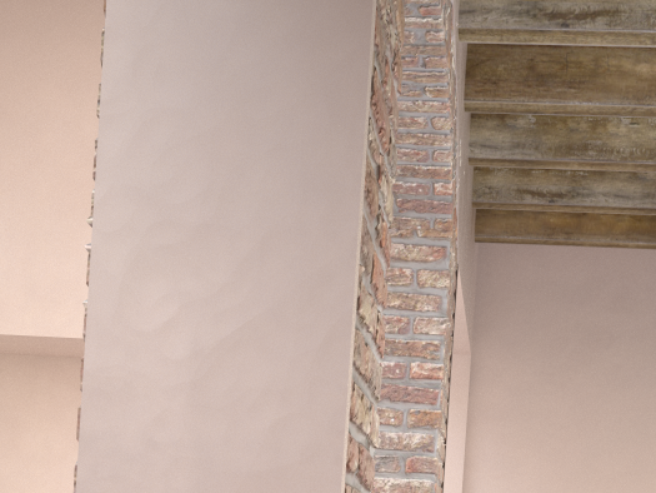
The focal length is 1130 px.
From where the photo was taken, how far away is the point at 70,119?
685 centimetres

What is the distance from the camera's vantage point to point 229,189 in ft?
5.60

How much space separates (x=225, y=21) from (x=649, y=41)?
84.6 inches

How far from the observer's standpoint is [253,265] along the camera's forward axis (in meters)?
1.67

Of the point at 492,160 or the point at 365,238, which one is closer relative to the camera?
the point at 365,238

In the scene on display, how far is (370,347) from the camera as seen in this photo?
6.31 feet

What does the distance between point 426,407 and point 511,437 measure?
2347mm

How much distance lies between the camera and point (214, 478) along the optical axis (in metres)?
1.60

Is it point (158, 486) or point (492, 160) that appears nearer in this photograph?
point (158, 486)

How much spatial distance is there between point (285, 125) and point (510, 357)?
4.59m

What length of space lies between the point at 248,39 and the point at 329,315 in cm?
41

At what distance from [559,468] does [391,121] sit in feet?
13.9

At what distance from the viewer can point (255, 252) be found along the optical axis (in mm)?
1676

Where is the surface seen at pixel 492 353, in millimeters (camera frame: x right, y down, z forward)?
(884, 554, 6146)

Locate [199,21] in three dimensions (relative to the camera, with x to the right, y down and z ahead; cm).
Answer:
(-18, -30, 178)

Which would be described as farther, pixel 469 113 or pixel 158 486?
pixel 469 113

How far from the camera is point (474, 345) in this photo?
20.2 ft

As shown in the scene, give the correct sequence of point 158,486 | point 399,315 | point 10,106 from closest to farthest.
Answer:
point 158,486 → point 399,315 → point 10,106

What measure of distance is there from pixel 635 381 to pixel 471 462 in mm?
967

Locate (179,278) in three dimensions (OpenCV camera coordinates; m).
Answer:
(-0.21, 0.05, 1.68)

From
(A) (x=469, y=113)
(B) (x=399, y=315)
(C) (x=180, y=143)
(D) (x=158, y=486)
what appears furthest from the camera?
(A) (x=469, y=113)

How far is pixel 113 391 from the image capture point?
1654 millimetres

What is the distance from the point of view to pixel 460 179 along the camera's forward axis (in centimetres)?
418
